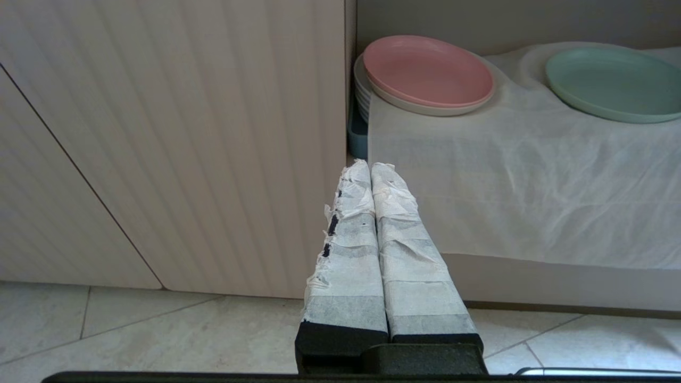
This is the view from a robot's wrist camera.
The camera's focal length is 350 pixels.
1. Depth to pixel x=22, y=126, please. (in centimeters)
45.8 centimeters
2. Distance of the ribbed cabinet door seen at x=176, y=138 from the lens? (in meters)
0.452 meters
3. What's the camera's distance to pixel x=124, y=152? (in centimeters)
47.6 centimeters
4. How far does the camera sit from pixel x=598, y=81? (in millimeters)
540 millimeters
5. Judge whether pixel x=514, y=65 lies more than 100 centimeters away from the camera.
No
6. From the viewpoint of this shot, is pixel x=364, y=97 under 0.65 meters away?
Yes
